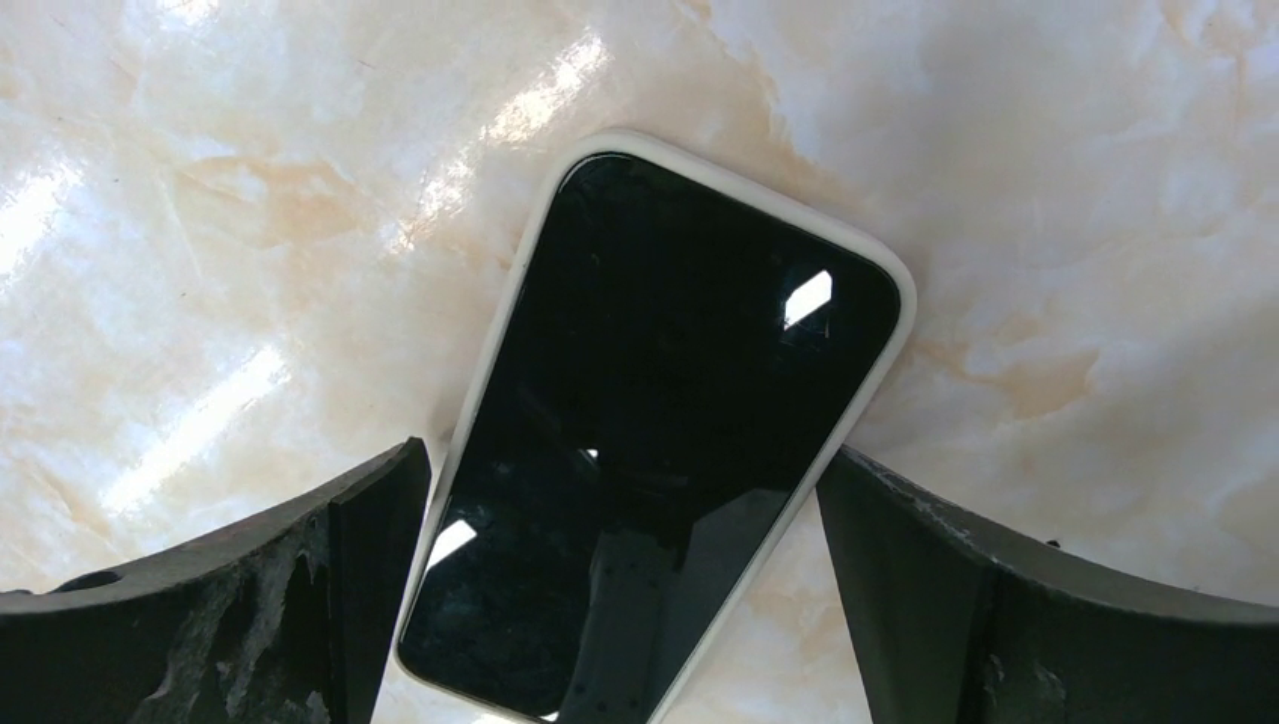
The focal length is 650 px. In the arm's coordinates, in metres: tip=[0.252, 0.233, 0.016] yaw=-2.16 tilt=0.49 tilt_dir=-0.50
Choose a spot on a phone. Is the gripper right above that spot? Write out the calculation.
Phone: pixel (699, 331)
Going straight down, the gripper lands at: (622, 456)
Gap right in the picture: about 0.016 m
Gap up in the picture: about 0.031 m
Picture right, in the arm's axes = (cos(yaw), sin(yaw)) = (cos(-2.16), sin(-2.16)) = (-0.556, -0.831)
Picture up, in the arm's axes = (-sin(yaw), cos(yaw)) = (0.831, -0.556)
Move = gap right * picture right + gap up * picture up = 0.016 * (-0.556, -0.831) + 0.031 * (0.831, -0.556) = (0.017, -0.031) m
Goal = tip + move = (0.252, 0.233) + (0.017, -0.031) = (0.269, 0.202) m
Length of the move = sqrt(0.017^2 + (-0.031)^2) = 0.035 m
Lined up (within 0.02 m)? 0.035 >= 0.02, so no
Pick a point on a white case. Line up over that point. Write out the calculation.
White case: pixel (623, 142)
Going straight down, the gripper lands at: (622, 456)
Gap right in the picture: about 0.000 m
Gap up in the picture: about 0.068 m
Picture right, in the arm's axes = (cos(yaw), sin(yaw)) = (cos(-2.16), sin(-2.16)) = (-0.556, -0.831)
Picture up, in the arm's axes = (-sin(yaw), cos(yaw)) = (0.831, -0.556)
Move = gap right * picture right + gap up * picture up = 0.000 * (-0.556, -0.831) + 0.068 * (0.831, -0.556) = (0.057, -0.038) m
Goal = tip + move = (0.252, 0.233) + (0.057, -0.038) = (0.309, 0.195) m
Length of the move = sqrt(0.057^2 + (-0.038)^2) = 0.069 m
Lined up to begin with (within 0.02 m)? 0.069 >= 0.02, so no
